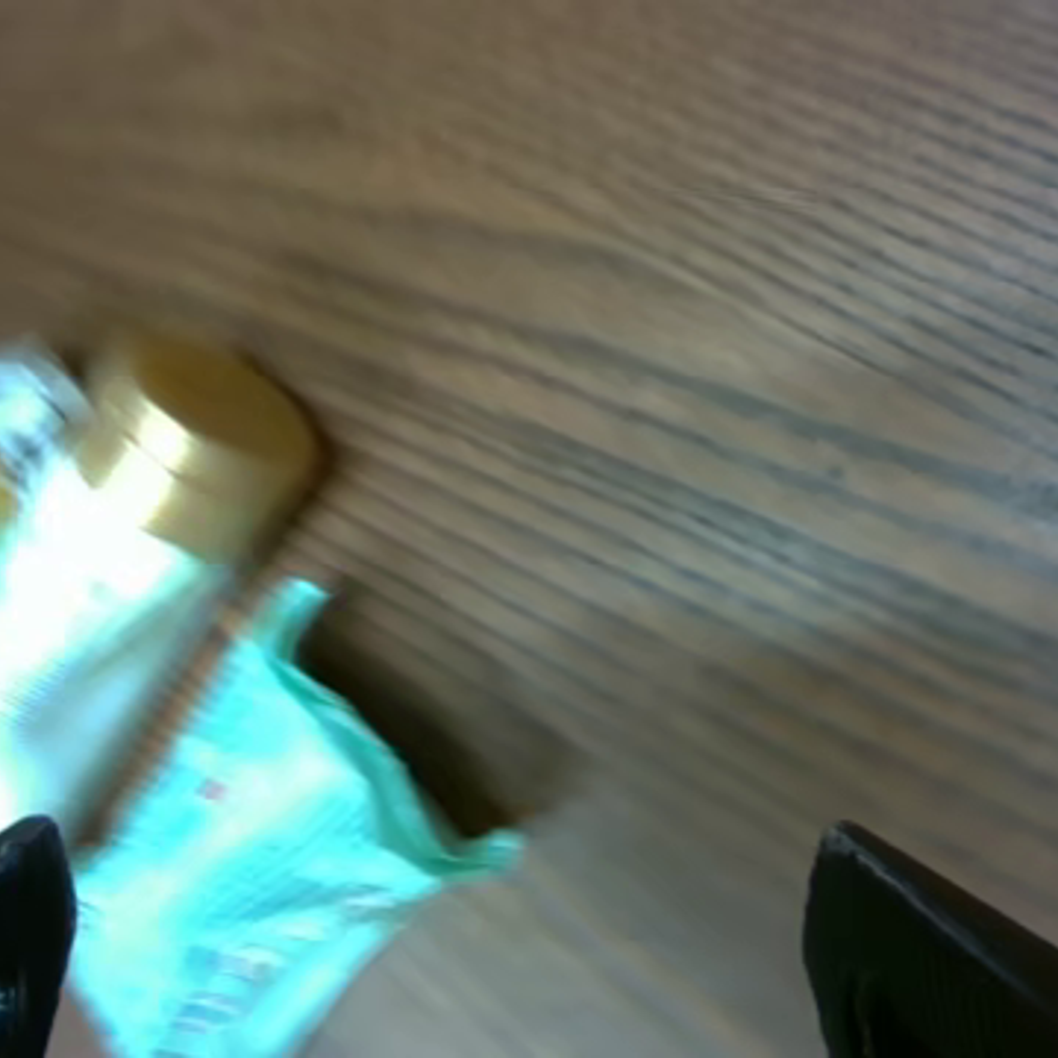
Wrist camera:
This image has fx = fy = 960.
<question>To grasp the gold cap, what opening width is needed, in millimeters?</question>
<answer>about 50 mm</answer>
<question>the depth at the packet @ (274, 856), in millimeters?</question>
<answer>about 198 mm</answer>
